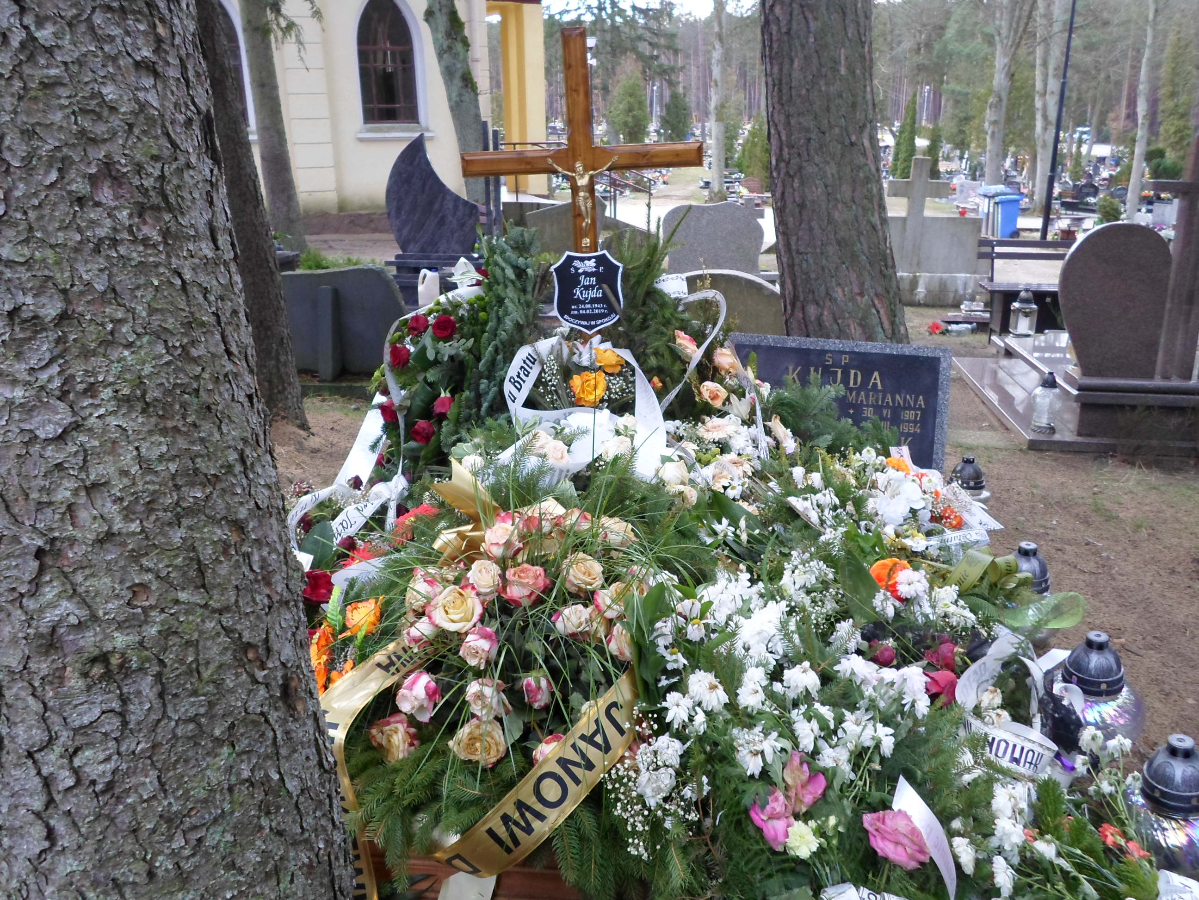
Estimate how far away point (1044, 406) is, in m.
4.430
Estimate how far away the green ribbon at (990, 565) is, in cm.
240.0
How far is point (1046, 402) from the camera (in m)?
4.430
